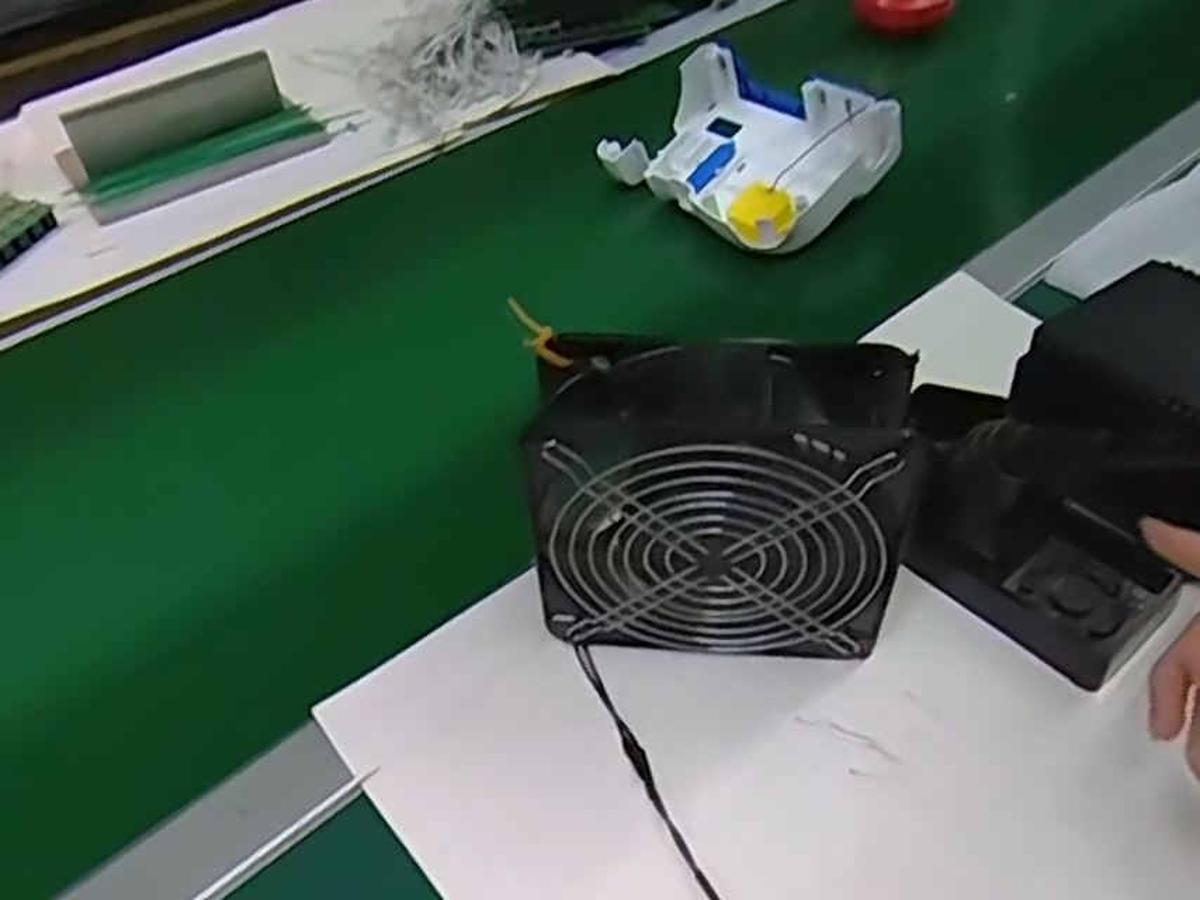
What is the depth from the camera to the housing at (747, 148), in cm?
75.8
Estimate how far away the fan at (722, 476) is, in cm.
43.4
